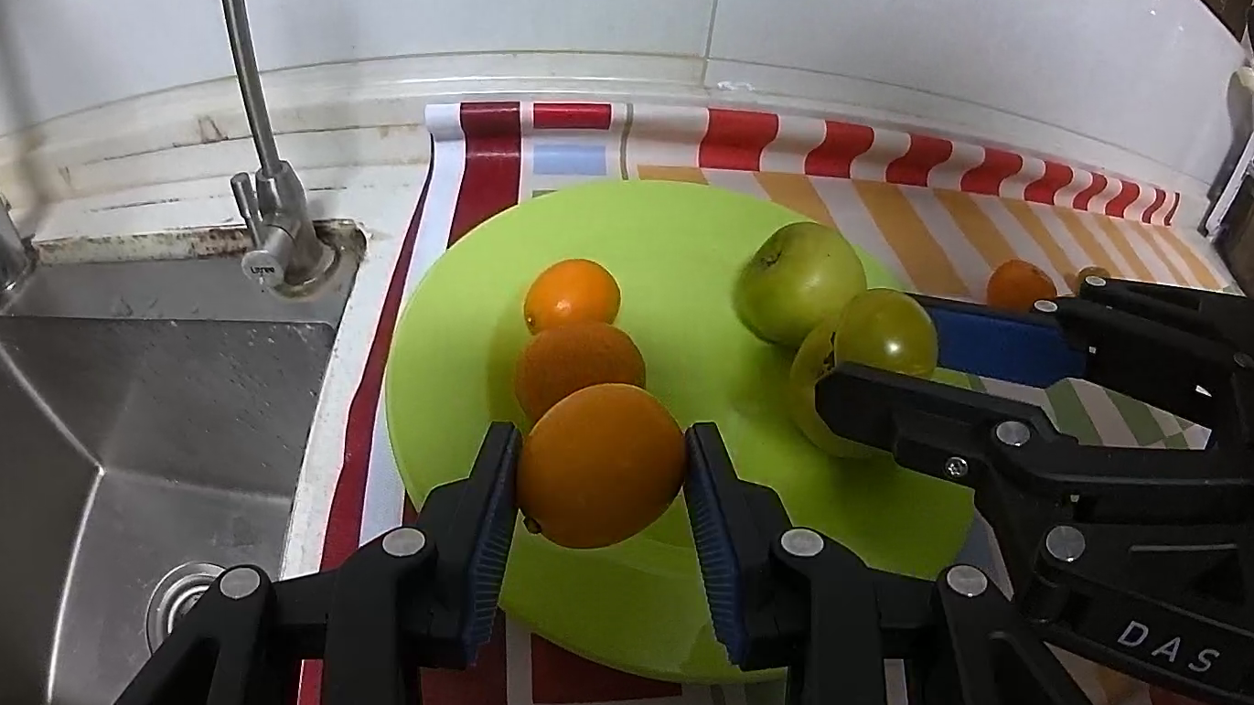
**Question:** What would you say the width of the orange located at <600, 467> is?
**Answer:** 3.6 cm

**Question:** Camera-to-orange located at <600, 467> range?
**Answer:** 10.2 cm

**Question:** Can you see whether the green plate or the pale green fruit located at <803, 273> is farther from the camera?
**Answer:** the pale green fruit

